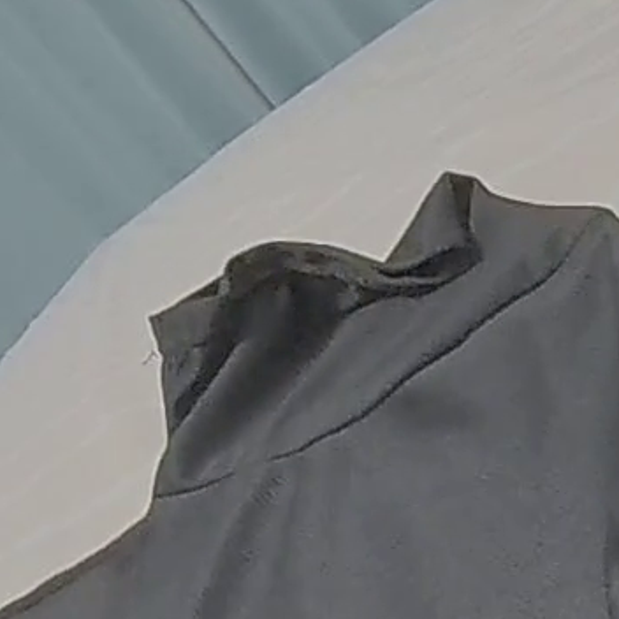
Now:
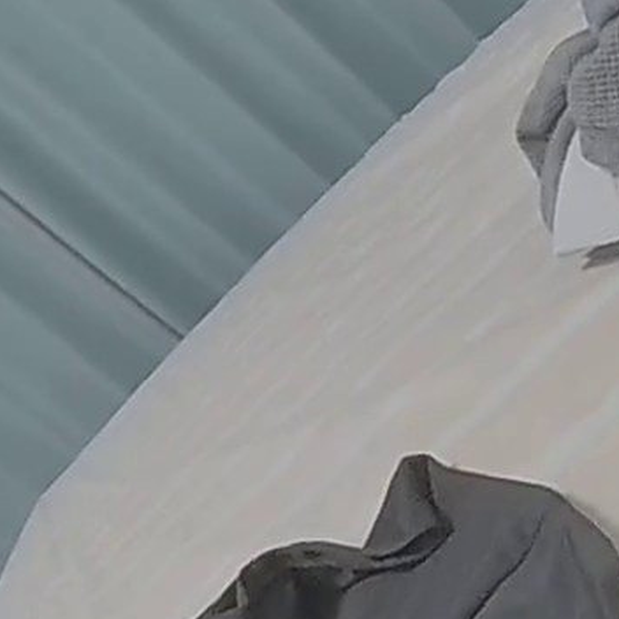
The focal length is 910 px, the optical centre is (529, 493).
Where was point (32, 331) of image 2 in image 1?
[131, 76]
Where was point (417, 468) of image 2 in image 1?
[457, 186]
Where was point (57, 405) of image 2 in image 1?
[141, 157]
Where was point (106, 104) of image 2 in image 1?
out of view
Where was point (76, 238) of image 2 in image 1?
out of view
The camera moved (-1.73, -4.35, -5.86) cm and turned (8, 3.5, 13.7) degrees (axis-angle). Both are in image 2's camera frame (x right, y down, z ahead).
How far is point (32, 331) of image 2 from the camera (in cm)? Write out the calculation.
Match in image 1: (131, 76)
Lens distortion: too large to triangulate
Depth by eye ≈ 168.2 cm
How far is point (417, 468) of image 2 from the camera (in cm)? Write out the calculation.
Match in image 1: (457, 186)
Lens distortion: too large to triangulate
Depth by eye ≈ 38.8 cm
